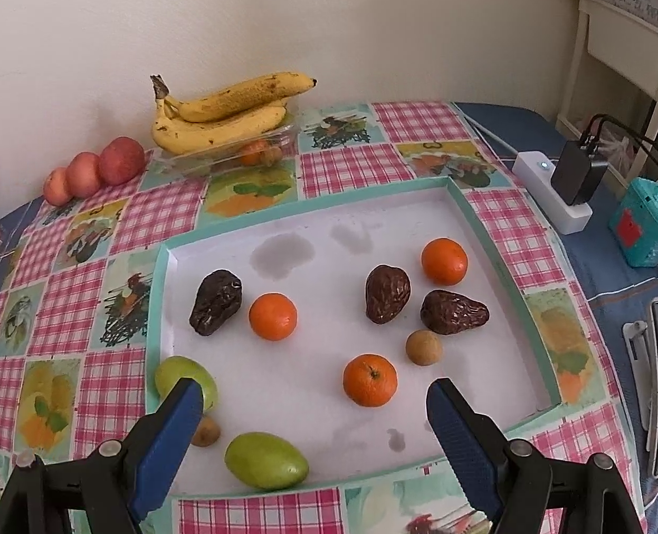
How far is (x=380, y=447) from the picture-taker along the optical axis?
0.198m

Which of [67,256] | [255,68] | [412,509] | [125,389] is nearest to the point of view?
[412,509]

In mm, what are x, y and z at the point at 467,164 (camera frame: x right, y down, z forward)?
(174, -131, 368)

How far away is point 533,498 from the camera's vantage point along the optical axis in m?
0.047

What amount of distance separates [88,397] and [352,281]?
0.922 feet

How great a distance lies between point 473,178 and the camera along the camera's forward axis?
0.343 m

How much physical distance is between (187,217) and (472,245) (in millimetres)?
308

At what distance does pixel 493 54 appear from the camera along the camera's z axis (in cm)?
41.6

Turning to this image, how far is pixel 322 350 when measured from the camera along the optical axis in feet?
0.798

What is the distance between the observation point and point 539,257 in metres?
0.280

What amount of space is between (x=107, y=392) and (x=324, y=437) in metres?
0.208

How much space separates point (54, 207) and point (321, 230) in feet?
1.761

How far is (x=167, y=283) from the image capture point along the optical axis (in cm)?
28.4

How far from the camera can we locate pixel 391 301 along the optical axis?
0.235 meters

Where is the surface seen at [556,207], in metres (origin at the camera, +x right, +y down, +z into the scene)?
(0.260, -0.074, 0.299)

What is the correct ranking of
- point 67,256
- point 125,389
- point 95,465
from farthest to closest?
point 67,256
point 125,389
point 95,465

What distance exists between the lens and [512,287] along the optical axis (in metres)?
0.234

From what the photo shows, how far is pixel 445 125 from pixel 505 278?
29.4 cm

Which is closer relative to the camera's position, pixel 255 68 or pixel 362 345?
pixel 362 345

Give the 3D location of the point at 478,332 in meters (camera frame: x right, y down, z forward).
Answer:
(0.122, 0.051, 0.239)

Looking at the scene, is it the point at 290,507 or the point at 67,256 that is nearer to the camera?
the point at 290,507

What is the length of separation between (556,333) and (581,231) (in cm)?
16.0

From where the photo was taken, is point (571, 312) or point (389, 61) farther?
point (389, 61)
